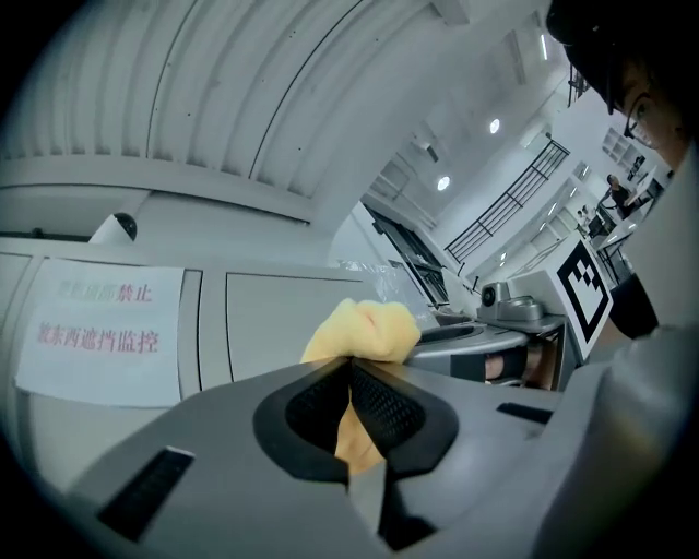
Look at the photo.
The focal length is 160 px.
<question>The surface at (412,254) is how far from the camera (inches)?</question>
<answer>138.2 inches</answer>
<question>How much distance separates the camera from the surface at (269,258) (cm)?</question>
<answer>84.4 centimeters</answer>
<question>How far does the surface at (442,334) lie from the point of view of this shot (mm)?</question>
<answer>136 millimeters</answer>
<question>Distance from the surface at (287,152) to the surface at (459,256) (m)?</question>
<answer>6.157 meters</answer>
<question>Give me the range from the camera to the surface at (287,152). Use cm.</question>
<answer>93.4 centimeters</answer>
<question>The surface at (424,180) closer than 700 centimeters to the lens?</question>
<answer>yes</answer>
